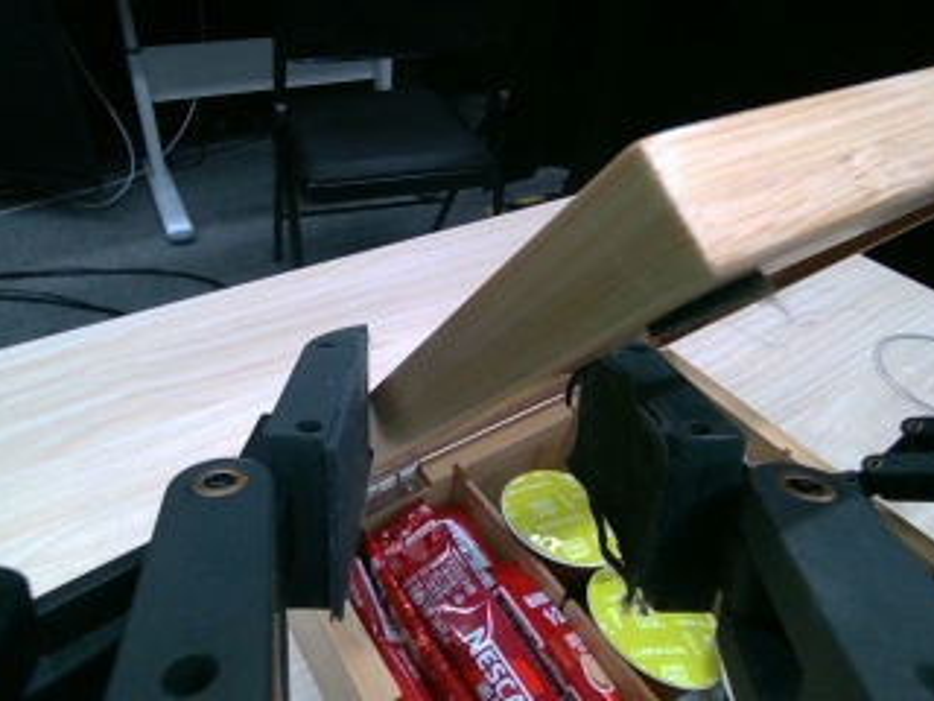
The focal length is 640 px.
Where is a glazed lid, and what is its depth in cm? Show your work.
Location: (748, 211)
Edge pixels: (651, 139), (720, 284)
Size in the image = √((720 − 651)² + (284 − 139)²) = 161 px
Real size ≈ 1.4 cm
Depth = focal length × real size / size in the image = 640 × 1.4 / 161 = 5.6 cm
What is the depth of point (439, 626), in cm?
21.6
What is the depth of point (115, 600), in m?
0.068
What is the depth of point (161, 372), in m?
0.414
